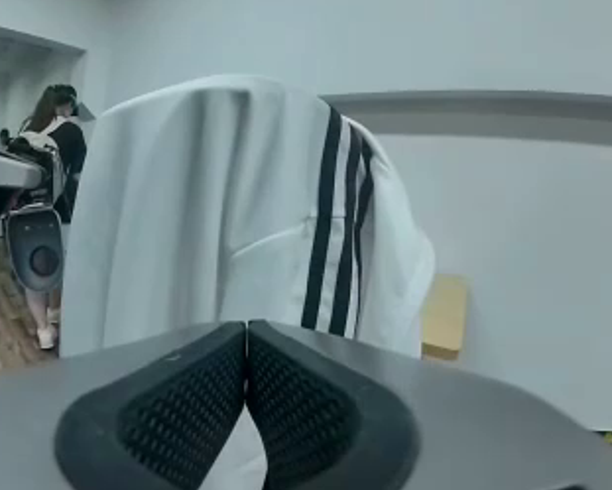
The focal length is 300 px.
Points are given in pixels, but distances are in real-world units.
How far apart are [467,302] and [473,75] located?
960mm

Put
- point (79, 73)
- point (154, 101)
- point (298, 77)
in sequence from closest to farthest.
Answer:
point (154, 101), point (298, 77), point (79, 73)

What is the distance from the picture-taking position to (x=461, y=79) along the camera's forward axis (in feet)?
3.398

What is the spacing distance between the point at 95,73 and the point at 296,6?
2137 mm

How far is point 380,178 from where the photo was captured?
225 mm

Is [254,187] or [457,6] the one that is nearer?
[254,187]

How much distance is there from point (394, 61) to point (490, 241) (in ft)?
2.871

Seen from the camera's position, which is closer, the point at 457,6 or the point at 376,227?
the point at 376,227

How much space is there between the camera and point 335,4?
1.154 m

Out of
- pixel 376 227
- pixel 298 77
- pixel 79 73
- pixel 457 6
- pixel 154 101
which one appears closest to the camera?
pixel 154 101

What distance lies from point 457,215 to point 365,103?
2.192 ft

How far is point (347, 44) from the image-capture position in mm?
1187

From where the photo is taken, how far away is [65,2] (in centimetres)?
154.8

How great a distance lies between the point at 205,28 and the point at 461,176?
5.686 ft

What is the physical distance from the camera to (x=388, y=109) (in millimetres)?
1288

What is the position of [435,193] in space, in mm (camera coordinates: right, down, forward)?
(582, -209, 1291)

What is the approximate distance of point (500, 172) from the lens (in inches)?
45.35

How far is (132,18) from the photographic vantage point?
1798mm

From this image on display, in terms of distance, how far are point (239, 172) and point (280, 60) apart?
1478mm

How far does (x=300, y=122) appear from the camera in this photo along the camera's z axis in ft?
0.640

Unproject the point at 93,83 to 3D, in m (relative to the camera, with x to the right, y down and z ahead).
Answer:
(-1.973, -1.442, 2.043)

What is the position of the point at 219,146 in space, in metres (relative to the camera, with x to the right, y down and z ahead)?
(-0.054, -0.062, 0.175)
